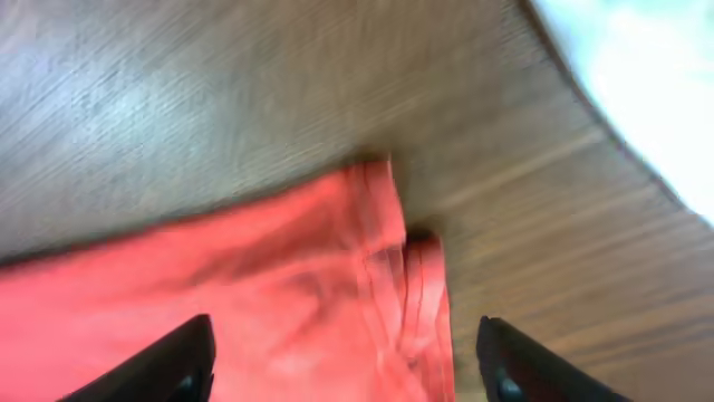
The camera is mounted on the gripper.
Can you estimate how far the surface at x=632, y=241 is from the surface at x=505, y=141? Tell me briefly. I get 76 mm.
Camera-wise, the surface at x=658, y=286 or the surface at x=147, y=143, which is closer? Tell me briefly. The surface at x=147, y=143 is nearer.
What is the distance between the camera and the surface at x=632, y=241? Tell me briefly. About 149 mm from the camera.
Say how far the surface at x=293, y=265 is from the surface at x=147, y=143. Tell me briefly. Around 74 mm, point to point.
